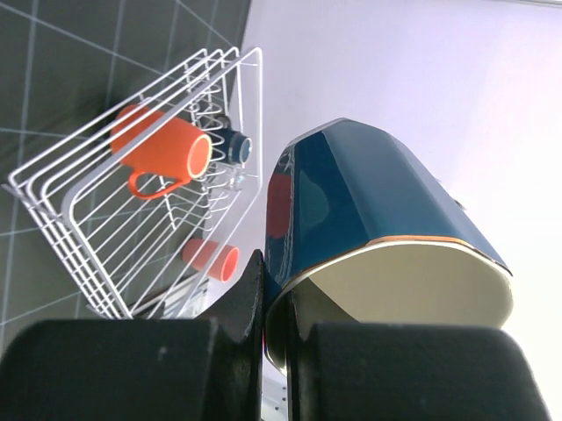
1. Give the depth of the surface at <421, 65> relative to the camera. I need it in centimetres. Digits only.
69.1
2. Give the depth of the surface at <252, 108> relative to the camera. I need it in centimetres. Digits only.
80.1
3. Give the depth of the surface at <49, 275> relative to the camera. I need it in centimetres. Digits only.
42.7
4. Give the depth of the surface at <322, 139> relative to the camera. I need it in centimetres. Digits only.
13.5
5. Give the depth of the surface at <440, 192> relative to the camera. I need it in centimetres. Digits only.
11.4
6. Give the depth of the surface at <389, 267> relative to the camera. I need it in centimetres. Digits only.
14.2
